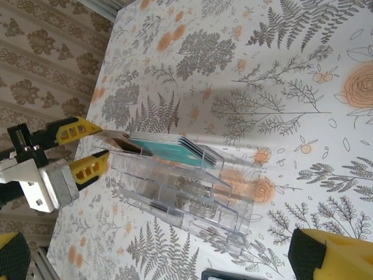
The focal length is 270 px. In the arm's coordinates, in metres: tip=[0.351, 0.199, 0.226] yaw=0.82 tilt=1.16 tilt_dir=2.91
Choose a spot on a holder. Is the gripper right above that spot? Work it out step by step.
Holder: at (190, 191)
Where the gripper would land: (352, 259)
Gap right in the image ≈ -0.169 m
Gap up in the image ≈ 0.099 m
Image right, in the arm's axes = (cos(yaw), sin(yaw)) = (cos(0.82), sin(0.82)) = (0.682, 0.731)
Image up, in the arm's axes = (-sin(yaw), cos(yaw)) = (-0.731, 0.682)
Move = gap right * image right + gap up * image up = -0.169 * (0.682, 0.731) + 0.099 * (-0.731, 0.682) = (-0.188, -0.056) m
New position = tip + move = (0.351, 0.199) + (-0.188, -0.056) = (0.163, 0.143) m
Length of the move = sqrt((-0.188)^2 + (-0.056)^2) = 0.196 m
Lined up (within 0.02 m)? 0.196 >= 0.02, so no
